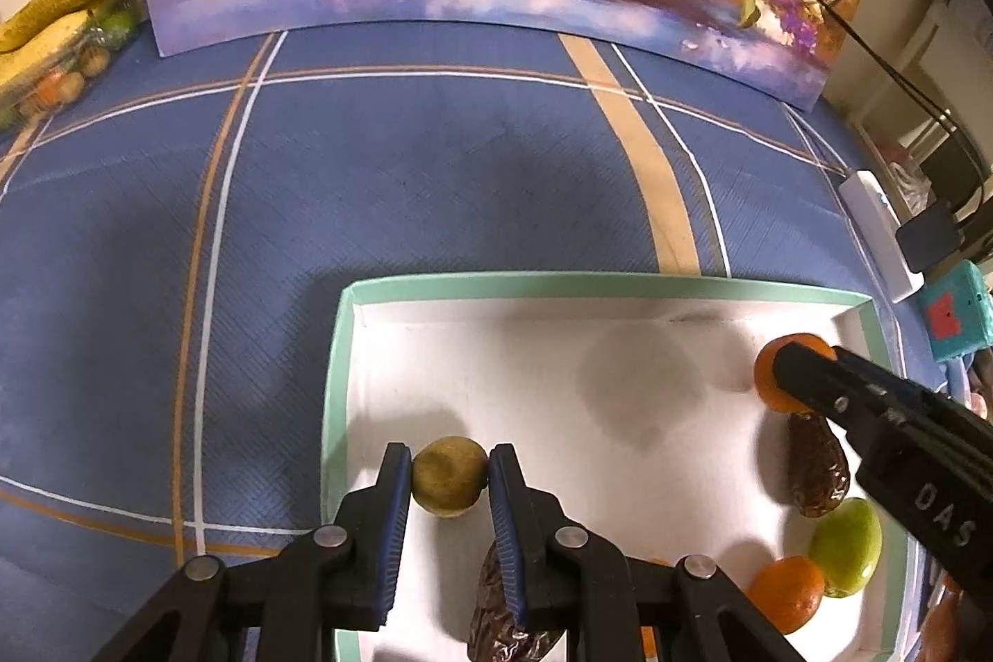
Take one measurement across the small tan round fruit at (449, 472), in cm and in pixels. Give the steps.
Physical span ≈ 2.4 cm
Endpoints: (449, 436), (449, 517)
Span in pixels = 517 − 436 = 81 px
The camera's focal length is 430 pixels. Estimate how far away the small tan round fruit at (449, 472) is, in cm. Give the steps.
Distance from the camera = focal length × physical span ÷ span in pixels = 430 × 2.4 ÷ 81 = 12.7 cm
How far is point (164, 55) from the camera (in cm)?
20.7
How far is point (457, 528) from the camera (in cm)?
13.3
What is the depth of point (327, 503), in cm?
10.9
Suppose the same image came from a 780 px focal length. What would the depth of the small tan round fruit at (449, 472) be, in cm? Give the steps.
Distance from the camera = focal length × physical span ÷ span in pixels = 780 × 2.4 ÷ 81 = 23.1 cm
